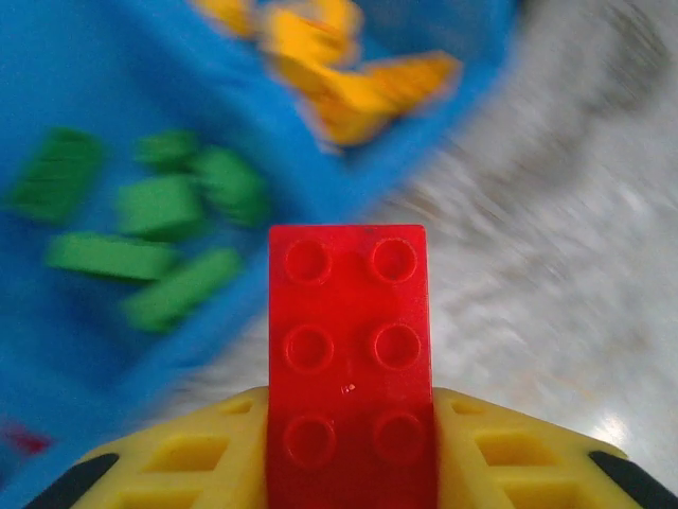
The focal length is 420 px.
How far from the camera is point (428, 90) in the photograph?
264mm

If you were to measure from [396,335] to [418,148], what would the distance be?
190 millimetres

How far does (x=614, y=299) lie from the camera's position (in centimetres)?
26.8

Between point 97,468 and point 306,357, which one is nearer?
point 97,468

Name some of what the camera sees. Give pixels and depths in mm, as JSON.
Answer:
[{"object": "tray", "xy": [106, 64], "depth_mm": 304}]

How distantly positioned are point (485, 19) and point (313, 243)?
218mm

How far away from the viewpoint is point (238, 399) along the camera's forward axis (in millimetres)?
83

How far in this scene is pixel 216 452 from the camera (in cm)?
7.1

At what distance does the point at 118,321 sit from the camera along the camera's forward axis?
254 mm

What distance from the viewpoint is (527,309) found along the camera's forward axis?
0.266 meters

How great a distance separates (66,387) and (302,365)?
15.0 centimetres

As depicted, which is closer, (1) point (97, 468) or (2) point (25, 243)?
(1) point (97, 468)

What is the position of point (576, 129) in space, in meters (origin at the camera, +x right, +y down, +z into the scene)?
(0.173, -0.093, 0.306)

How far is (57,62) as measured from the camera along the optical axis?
0.282 meters

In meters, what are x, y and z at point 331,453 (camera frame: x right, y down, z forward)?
(-0.002, 0.037, 0.076)

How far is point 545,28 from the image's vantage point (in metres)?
0.334

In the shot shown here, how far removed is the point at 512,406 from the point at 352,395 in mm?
207

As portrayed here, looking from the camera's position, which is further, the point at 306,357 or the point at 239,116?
the point at 239,116
